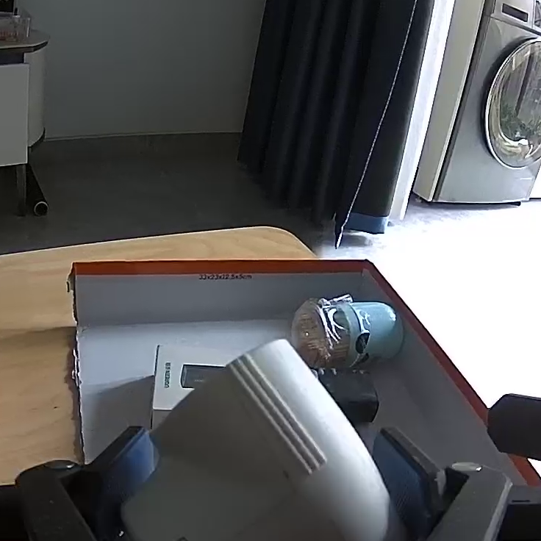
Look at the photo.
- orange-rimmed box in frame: yes
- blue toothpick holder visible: yes
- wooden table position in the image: [10, 283]
